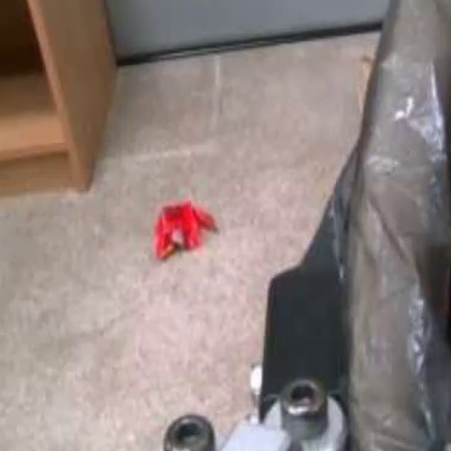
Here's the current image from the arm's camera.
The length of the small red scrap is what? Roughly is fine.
That's around 3 in.
